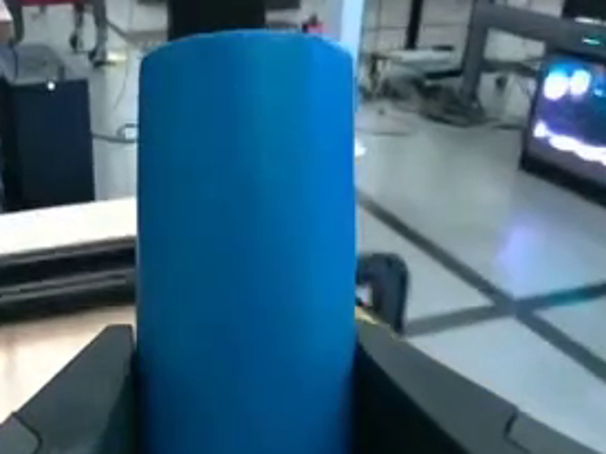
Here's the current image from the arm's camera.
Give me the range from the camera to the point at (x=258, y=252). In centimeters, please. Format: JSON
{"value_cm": 8.6}
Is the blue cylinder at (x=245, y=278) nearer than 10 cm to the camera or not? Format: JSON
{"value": true}
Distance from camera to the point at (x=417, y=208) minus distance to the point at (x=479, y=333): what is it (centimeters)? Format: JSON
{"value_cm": 74.5}
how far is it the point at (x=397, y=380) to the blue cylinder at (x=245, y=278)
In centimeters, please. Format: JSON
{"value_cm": 2.1}
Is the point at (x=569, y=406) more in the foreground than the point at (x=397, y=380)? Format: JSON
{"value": false}
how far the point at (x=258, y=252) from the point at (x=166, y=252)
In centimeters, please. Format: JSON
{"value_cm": 1.2}
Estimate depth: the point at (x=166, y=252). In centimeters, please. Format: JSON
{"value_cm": 8.8}
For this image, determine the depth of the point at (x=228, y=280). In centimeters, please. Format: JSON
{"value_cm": 8.5}
